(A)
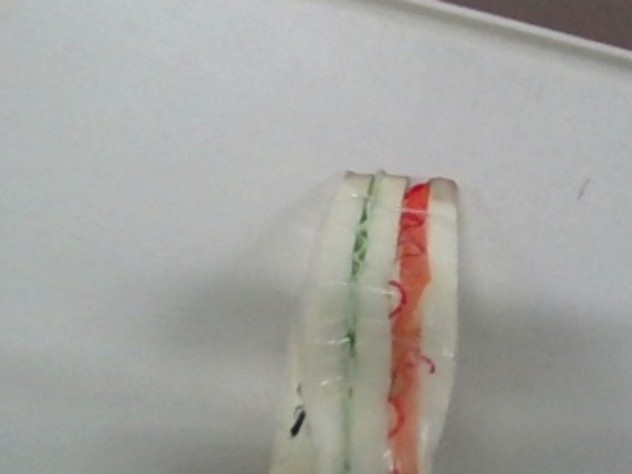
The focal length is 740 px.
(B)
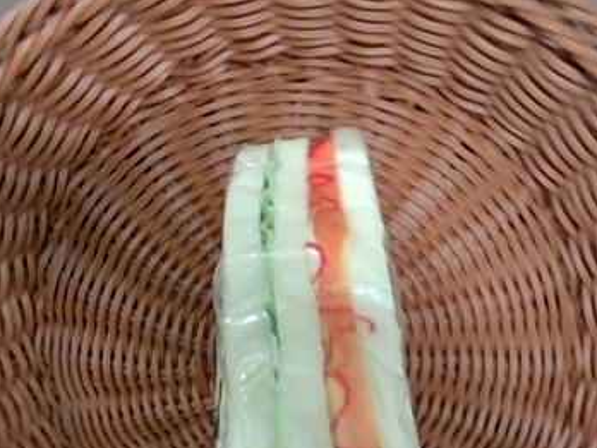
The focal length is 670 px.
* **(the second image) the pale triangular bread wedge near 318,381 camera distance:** 16.7 cm
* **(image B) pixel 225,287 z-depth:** 19.7 cm
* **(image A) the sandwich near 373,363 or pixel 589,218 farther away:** Pixel 589,218
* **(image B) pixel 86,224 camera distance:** 26.4 cm
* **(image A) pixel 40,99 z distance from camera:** 29.7 cm
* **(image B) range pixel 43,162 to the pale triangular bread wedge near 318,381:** 14.3 cm
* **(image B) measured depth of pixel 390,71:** 25.2 cm
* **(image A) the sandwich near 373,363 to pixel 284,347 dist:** 7.5 cm
